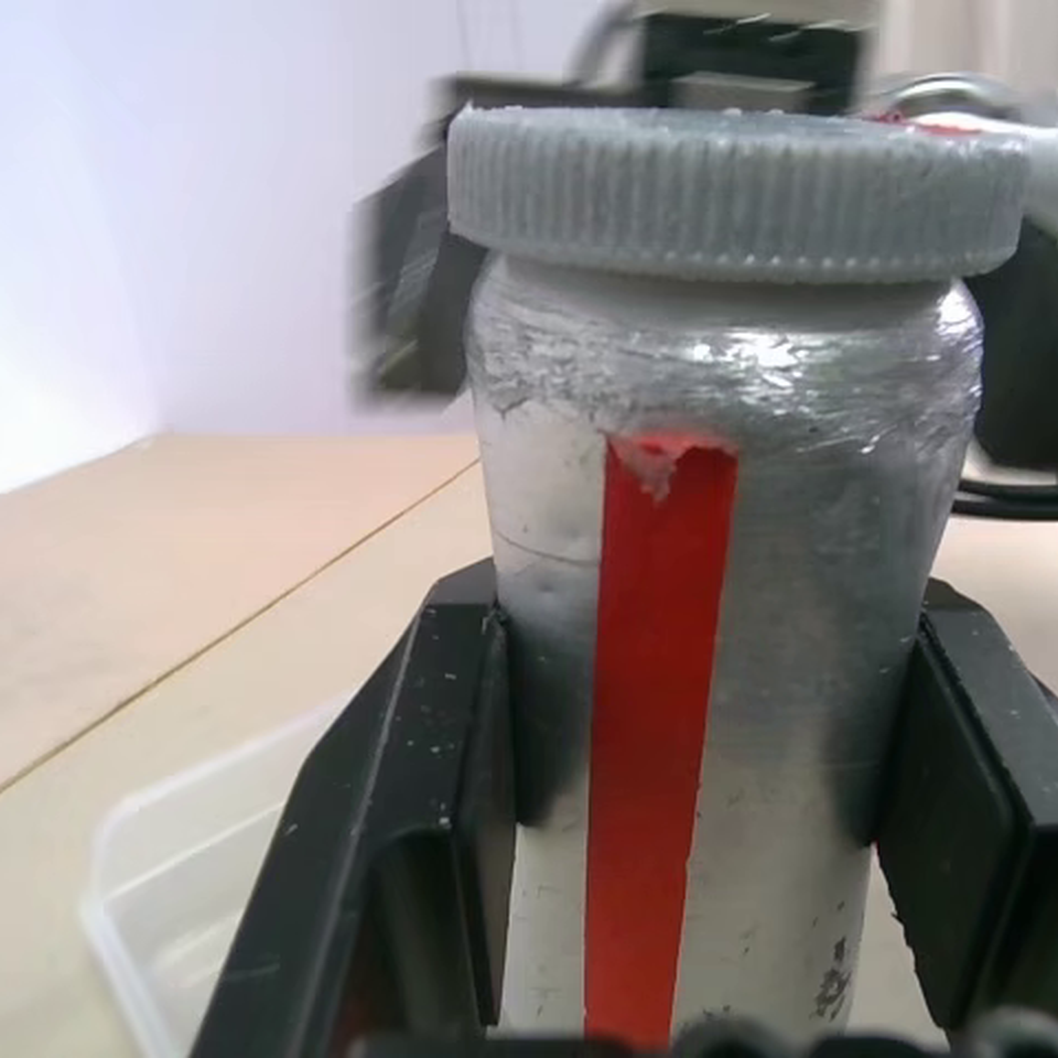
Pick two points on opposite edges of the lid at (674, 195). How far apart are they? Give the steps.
Real span ≈ 4.3 cm
Edge pixels: (449, 189), (1022, 205)
Span in the image = √((1022 − 449)² + (205 − 189)²) = 573 px
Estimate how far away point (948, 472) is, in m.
0.068
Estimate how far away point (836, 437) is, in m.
0.062
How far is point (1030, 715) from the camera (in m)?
0.066
